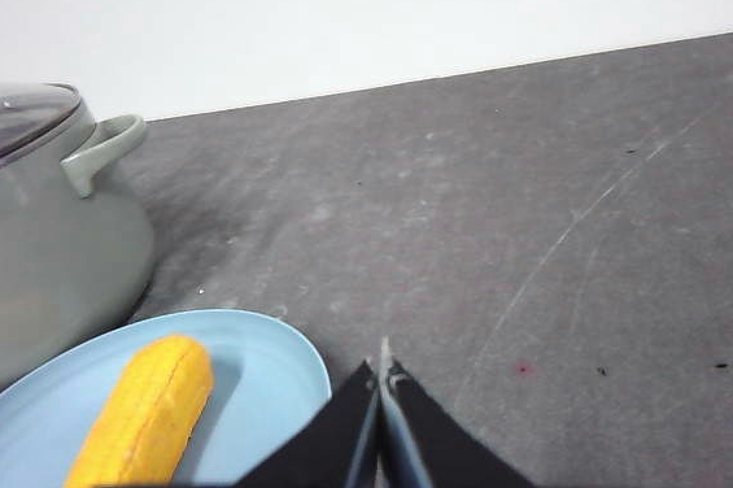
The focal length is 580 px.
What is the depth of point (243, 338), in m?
0.338
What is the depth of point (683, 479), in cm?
22.8
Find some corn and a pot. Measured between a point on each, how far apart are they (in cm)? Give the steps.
Corn: at (135, 443), depth: about 25.0 cm
Pot: at (55, 230), depth: about 32.6 cm
Offset across the image: about 12.2 cm
Depth offset = 32.6 - 25.0 = 7.6 cm
Distance = sqrt(offset across the image^2 + depth offset^2) = sqrt(12.2^2 + 7.6^2) = 14.4 cm
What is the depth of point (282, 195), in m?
0.531
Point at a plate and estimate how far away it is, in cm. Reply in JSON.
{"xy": [17, 447], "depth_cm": 30.3}
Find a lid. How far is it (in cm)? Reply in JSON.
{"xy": [29, 105], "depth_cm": 43.8}
